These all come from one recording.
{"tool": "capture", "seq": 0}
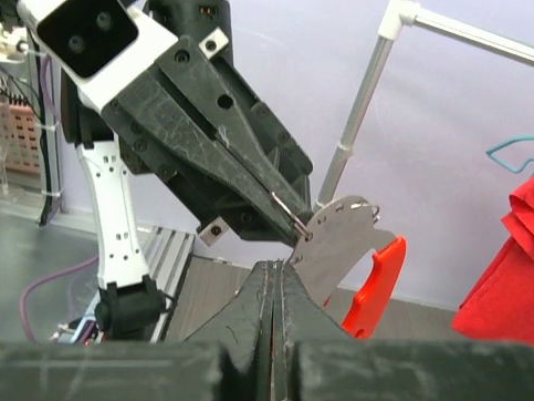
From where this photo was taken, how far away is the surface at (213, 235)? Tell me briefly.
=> 25.7 cm, roughly.
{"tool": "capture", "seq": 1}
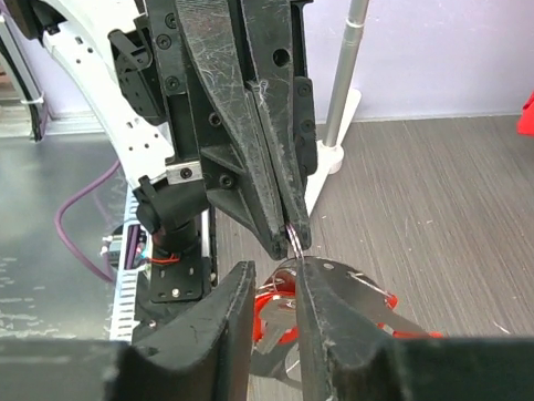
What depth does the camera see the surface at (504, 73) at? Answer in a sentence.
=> I'd say 83.7 cm.
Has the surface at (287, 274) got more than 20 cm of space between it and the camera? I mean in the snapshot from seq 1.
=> no
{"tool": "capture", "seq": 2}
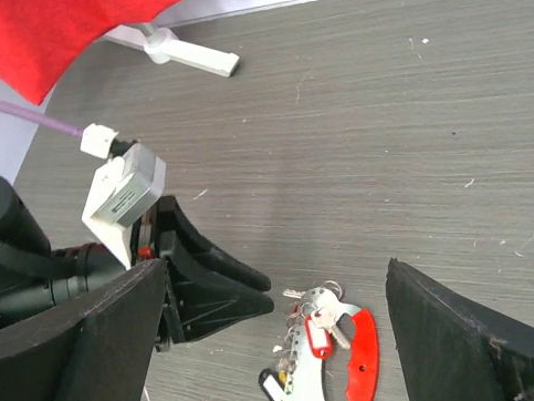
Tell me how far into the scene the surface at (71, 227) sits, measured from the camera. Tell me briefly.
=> Close to 68.9 cm.
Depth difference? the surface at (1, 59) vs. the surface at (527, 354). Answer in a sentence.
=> The surface at (1, 59) is 54.3 cm farther back.
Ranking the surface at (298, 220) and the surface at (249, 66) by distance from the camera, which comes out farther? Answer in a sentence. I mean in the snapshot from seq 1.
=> The more distant is the surface at (249, 66).
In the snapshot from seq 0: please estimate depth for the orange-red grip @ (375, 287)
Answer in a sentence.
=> It's about 18.7 cm away.
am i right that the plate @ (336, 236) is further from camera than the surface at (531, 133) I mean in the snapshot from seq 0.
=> no
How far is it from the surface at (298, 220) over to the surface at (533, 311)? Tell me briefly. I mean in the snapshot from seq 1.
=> Looks like 56.8 cm.
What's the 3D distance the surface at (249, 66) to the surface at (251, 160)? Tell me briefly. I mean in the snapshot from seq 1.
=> Around 4.5 cm.
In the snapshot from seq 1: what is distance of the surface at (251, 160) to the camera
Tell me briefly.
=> About 16.5 cm from the camera.
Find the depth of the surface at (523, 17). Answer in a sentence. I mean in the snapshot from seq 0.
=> The depth is 67.1 cm.
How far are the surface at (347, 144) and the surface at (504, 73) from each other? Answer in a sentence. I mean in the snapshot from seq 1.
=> I get 35.3 cm.
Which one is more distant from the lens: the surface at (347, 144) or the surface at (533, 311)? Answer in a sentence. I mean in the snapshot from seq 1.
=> The surface at (347, 144) is further away.
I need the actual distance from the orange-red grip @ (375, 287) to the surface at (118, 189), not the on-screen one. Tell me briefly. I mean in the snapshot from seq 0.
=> 47.0 cm or so.
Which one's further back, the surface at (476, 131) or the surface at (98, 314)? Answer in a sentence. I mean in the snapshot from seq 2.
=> The surface at (476, 131) is further away.
